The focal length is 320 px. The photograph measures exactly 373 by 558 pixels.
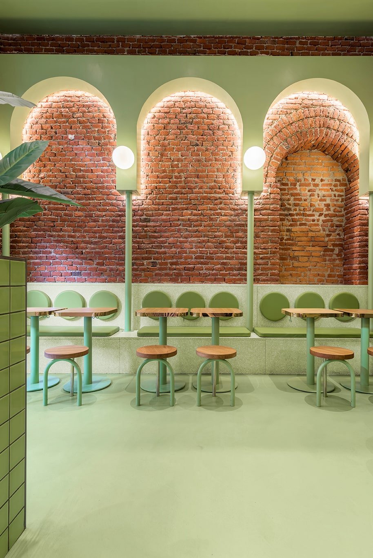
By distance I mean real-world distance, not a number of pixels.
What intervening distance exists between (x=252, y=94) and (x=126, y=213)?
2.35 metres

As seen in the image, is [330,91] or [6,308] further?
[330,91]

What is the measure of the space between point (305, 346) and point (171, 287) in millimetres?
1949

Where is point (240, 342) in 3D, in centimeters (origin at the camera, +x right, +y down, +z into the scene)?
(68, 80, 399)

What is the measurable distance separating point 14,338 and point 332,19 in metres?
5.53

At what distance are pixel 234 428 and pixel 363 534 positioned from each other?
1136 millimetres

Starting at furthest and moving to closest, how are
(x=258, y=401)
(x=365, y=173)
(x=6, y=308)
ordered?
(x=365, y=173) > (x=258, y=401) > (x=6, y=308)

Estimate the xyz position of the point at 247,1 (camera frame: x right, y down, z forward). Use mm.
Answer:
(774, -3524, 4062)

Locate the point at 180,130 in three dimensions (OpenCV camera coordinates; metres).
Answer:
(-0.09, -2.24, 4.81)

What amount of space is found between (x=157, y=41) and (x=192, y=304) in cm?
385

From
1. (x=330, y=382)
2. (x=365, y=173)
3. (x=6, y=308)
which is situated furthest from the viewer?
(x=365, y=173)

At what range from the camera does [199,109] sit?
15.7 ft

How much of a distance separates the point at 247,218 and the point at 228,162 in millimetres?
988

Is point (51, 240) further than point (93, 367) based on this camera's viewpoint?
Yes

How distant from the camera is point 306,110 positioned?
4.79m

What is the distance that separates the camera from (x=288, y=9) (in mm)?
4184

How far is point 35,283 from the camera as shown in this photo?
4562 mm

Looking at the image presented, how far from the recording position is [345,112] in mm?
4797

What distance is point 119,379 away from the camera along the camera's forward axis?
3.80m

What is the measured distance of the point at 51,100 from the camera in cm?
481

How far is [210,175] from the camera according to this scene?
4809 mm

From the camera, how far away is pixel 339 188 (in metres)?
5.04

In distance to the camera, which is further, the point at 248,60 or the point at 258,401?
the point at 248,60
